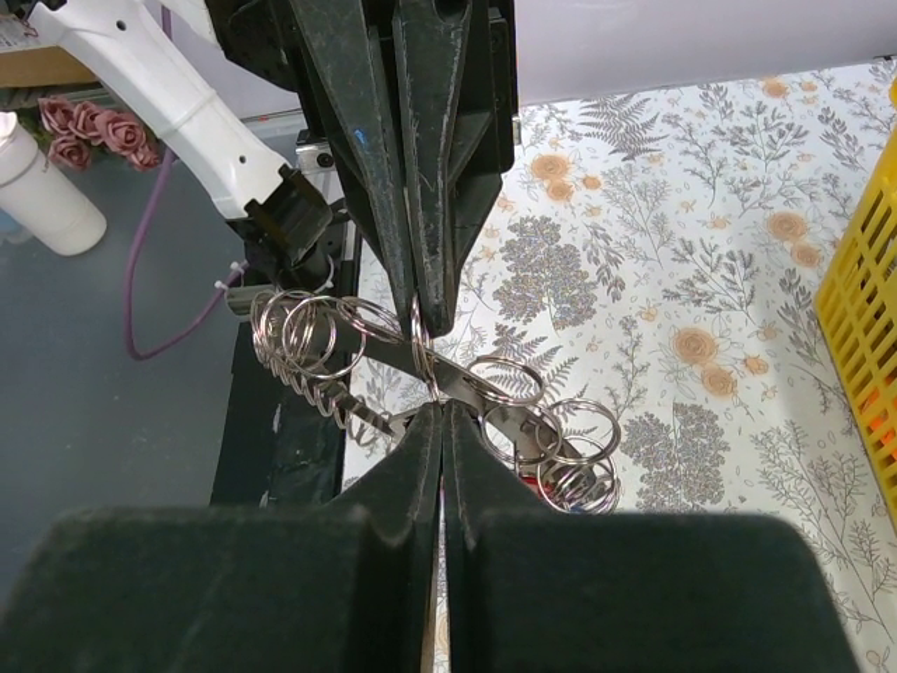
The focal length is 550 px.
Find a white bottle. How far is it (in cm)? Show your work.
Position in the image: (42, 199)
Opposite edges: (9, 212), (58, 169)
Apparent size = sqrt((58 - 9)^2 + (212 - 169)^2) = 65 px
Physical size: about 7.4 cm
Distance from the camera = focal length * physical size / apparent size = 550 * 7.4 / 65 = 62.6 cm
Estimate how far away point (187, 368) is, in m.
0.594
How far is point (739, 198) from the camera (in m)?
0.600
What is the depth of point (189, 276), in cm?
66.0
